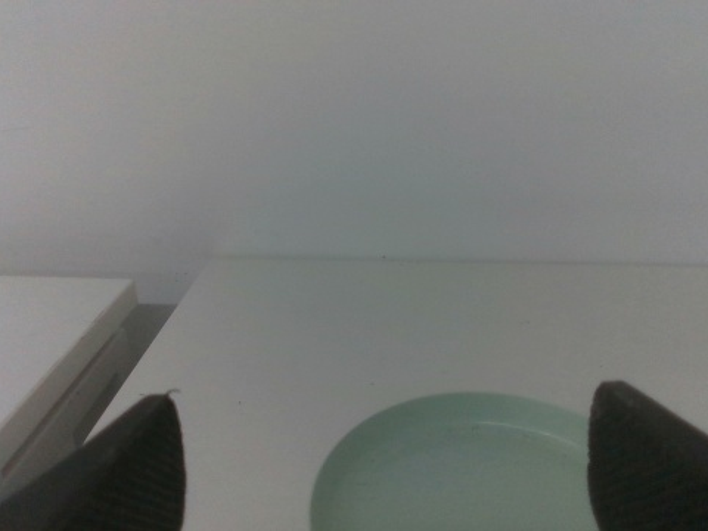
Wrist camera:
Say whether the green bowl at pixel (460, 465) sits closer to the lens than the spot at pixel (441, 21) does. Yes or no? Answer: Yes
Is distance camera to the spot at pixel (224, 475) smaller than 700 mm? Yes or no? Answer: Yes
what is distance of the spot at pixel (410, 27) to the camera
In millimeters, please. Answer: 556 mm
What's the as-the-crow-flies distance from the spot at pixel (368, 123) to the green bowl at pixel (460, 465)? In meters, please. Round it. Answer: 0.32 m
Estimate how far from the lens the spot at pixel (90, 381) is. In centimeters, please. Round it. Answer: 53 cm
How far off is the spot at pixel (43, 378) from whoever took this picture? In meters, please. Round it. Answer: 0.47 m
